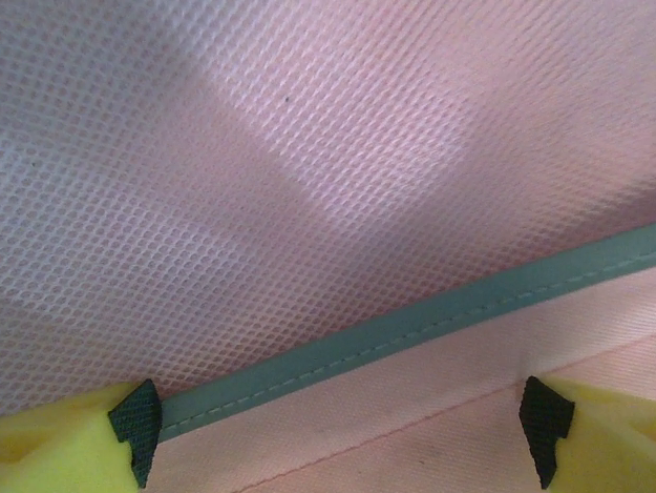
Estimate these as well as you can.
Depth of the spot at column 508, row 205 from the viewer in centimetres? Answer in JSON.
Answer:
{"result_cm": 9.4}
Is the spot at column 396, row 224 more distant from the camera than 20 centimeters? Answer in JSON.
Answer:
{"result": false}
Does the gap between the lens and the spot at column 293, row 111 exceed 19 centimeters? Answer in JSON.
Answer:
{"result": false}
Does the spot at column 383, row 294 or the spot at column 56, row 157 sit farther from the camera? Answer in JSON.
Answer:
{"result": "spot at column 383, row 294"}
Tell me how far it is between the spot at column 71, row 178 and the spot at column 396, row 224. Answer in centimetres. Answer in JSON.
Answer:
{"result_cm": 6.5}
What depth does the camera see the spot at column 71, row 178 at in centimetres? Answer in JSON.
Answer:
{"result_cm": 7.6}
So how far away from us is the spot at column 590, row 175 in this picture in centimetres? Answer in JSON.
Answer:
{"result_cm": 9.4}
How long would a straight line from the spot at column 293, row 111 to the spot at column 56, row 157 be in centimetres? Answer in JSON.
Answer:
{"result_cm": 4.4}
